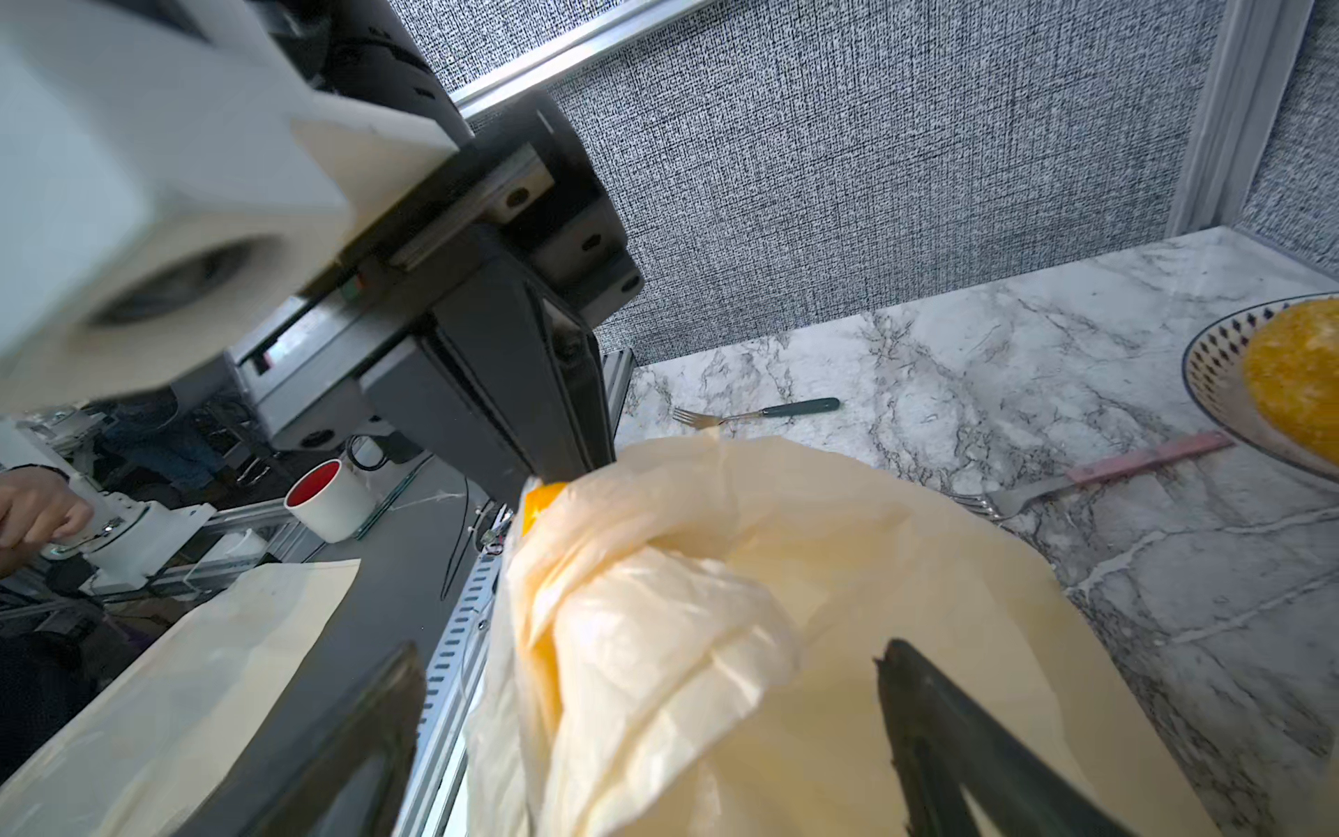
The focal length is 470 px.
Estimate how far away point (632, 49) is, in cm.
55.8
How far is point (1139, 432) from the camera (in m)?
0.383
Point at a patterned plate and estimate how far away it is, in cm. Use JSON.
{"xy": [1206, 347], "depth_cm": 37.7}
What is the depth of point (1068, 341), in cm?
47.8
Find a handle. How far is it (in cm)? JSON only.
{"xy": [820, 405], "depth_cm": 53.2}
